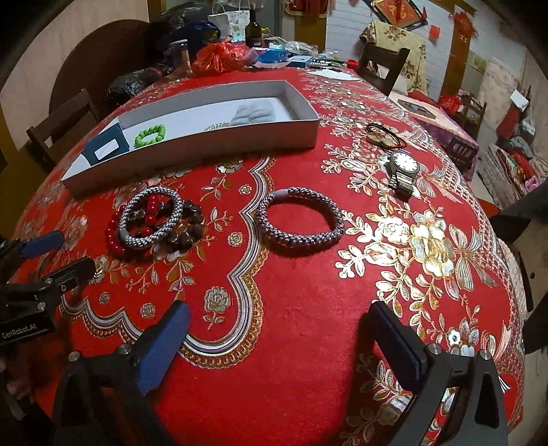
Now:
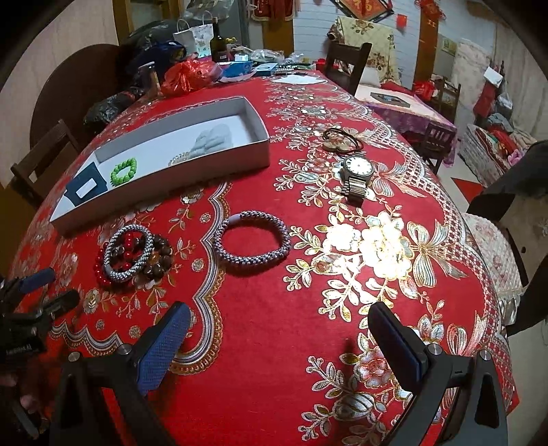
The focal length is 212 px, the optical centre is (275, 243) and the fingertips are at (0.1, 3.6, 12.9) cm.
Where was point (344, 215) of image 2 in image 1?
[393, 207]
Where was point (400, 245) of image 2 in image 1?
[444, 246]
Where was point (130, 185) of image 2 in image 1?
[158, 146]
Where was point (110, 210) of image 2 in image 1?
[131, 173]
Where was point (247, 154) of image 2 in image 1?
[295, 130]
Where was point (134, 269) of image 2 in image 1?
[157, 235]
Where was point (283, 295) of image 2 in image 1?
[334, 282]
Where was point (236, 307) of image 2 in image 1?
[280, 291]
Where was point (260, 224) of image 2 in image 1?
[309, 204]
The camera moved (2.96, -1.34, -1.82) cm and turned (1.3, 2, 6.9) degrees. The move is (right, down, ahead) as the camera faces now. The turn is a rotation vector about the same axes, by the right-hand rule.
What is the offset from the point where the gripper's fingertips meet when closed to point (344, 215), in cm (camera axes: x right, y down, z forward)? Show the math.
Same point in image 1: (393, 207)
Lens distortion: too large to triangulate
Depth ≈ 18.4 cm
Right of the camera ≈ 6.2 cm
Down from the camera ≈ -2.6 cm
Offset = (right, down, depth) − fingertips = (6.2, -2.6, 18.4) − (0.1, 3.6, 12.9) = (6.1, -6.2, 5.5) cm
Between the fingers? no
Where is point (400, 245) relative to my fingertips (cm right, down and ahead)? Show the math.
Same point in image 1: (444, 246)
Lens distortion: too large to triangulate
Depth ≈ 16.1 cm
Right of the camera ≈ 10.9 cm
Down from the camera ≈ 0.2 cm
Offset = (right, down, depth) − fingertips = (10.9, 0.2, 16.1) − (0.1, 3.6, 12.9) = (10.8, -3.4, 3.2) cm
Between the fingers? no
